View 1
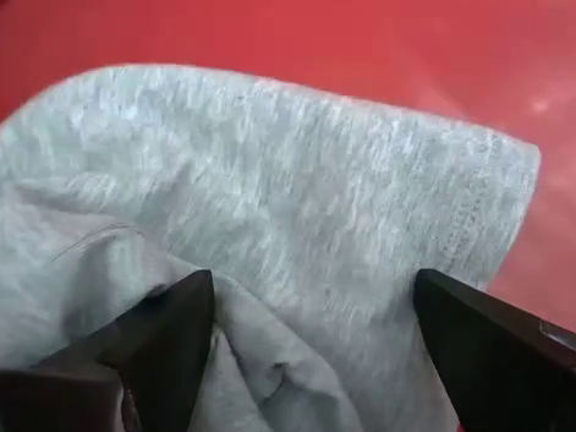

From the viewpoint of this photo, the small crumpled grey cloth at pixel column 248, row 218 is 12 cm away.
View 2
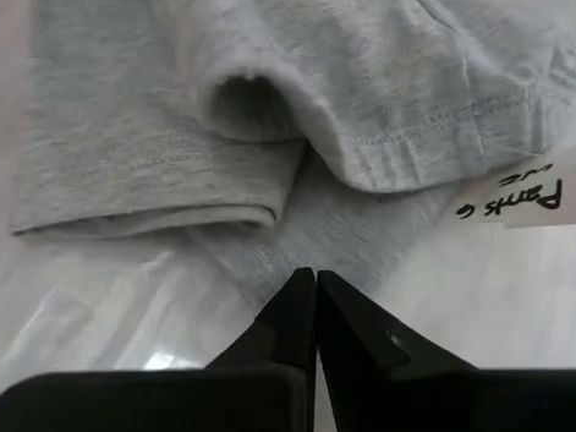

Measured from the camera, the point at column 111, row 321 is 11 cm away.
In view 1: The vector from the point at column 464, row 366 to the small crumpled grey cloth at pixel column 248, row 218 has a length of 7 cm.
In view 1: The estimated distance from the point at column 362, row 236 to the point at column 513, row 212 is 4 cm.
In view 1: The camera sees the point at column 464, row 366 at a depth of 8 cm.
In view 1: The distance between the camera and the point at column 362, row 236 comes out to 12 cm.
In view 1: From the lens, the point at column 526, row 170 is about 11 cm away.
